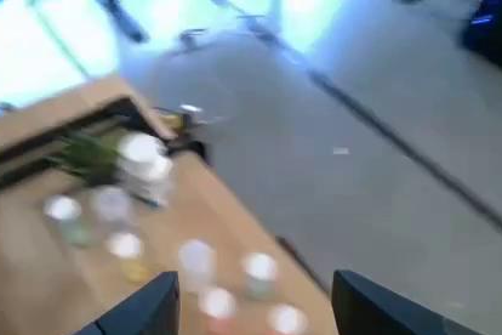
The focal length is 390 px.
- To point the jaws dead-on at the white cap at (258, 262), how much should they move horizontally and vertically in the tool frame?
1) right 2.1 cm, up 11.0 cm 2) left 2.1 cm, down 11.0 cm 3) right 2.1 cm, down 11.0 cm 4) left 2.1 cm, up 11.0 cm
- 3
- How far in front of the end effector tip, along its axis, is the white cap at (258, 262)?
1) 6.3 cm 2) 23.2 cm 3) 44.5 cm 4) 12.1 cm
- 2
